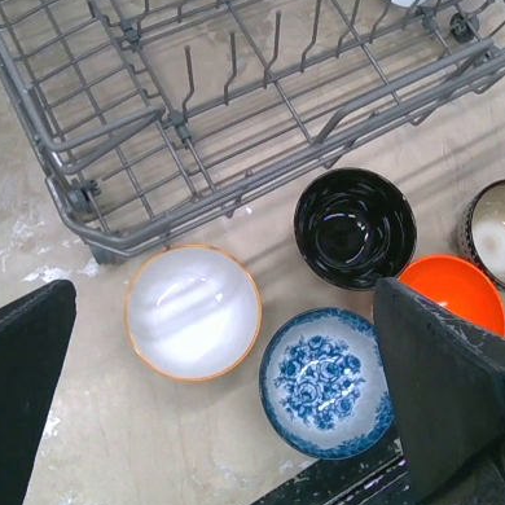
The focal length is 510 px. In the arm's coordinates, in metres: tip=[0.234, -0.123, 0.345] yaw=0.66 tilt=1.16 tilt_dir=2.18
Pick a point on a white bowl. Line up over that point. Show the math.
White bowl: at (194, 304)
Where the gripper would land: (195, 348)
Gap right in the picture ≈ -0.002 m
Gap up in the picture ≈ 0.038 m
Picture right, in the arm's axes = (cos(yaw), sin(yaw)) = (cos(0.66), sin(0.66)) = (0.790, 0.613)
Picture up, in the arm's axes = (-sin(yaw), cos(yaw)) = (-0.613, 0.790)
Move = gap right × picture right + gap up × picture up = -0.002 × (0.790, 0.613) + 0.038 × (-0.613, 0.790) = (-0.025, 0.029) m
Target = tip + move = (0.234, -0.123) + (-0.025, 0.029) = (0.209, -0.094) m
Length of the move = √((-0.025)² + 0.029²) = 0.038 m
Lined up to begin with (within 0.02 m)? 0.038 ≥ 0.02, so no
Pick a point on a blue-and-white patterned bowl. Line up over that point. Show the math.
Blue-and-white patterned bowl: at (324, 389)
Where the gripper would land: (195, 348)
Gap right in the picture ≈ 0.118 m
Gap up in the picture ≈ -0.034 m
Picture right, in the arm's axes = (cos(yaw), sin(yaw)) = (cos(0.66), sin(0.66)) = (0.790, 0.613)
Picture up, in the arm's axes = (-sin(yaw), cos(yaw)) = (-0.613, 0.790)
Move = gap right × picture right + gap up × picture up = 0.118 × (0.790, 0.613) + (-0.034) × (-0.613, 0.790) = (0.114, 0.045) m
Target = tip + move = (0.234, -0.123) + (0.114, 0.045) = (0.348, -0.078) m
Length of the move = √(0.114² + 0.045²) = 0.123 m
Lined up to begin with (within 0.02 m)? 0.123 ≥ 0.02, so no
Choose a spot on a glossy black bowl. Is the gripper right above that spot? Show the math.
Glossy black bowl: at (355, 229)
Where the gripper would land: (195, 348)
Gap right in the picture ≈ 0.152 m
Gap up in the picture ≈ 0.113 m
Picture right, in the arm's axes = (cos(yaw), sin(yaw)) = (cos(0.66), sin(0.66)) = (0.790, 0.613)
Picture up, in the arm's axes = (-sin(yaw), cos(yaw)) = (-0.613, 0.790)
Move = gap right × picture right + gap up × picture up = 0.152 × (0.790, 0.613) + 0.113 × (-0.613, 0.790) = (0.051, 0.182) m
Target = tip + move = (0.234, -0.123) + (0.051, 0.182) = (0.285, 0.059) m
Length of the move = √(0.051² + 0.182²) = 0.189 m
Lined up (within 0.02 m)? 0.189 ≥ 0.02, so no
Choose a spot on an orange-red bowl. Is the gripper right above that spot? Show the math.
Orange-red bowl: at (449, 281)
Where the gripper would land: (195, 348)
Gap right in the picture ≈ 0.234 m
Gap up in the picture ≈ 0.060 m
Picture right, in the arm's axes = (cos(yaw), sin(yaw)) = (cos(0.66), sin(0.66)) = (0.790, 0.613)
Picture up, in the arm's axes = (-sin(yaw), cos(yaw)) = (-0.613, 0.790)
Move = gap right × picture right + gap up × picture up = 0.234 × (0.790, 0.613) + 0.060 × (-0.613, 0.790) = (0.148, 0.191) m
Target = tip + move = (0.234, -0.123) + (0.148, 0.191) = (0.382, 0.068) m
Length of the move = √(0.148² + 0.191²) = 0.242 m
Lined up (within 0.02 m)? 0.242 ≥ 0.02, so no
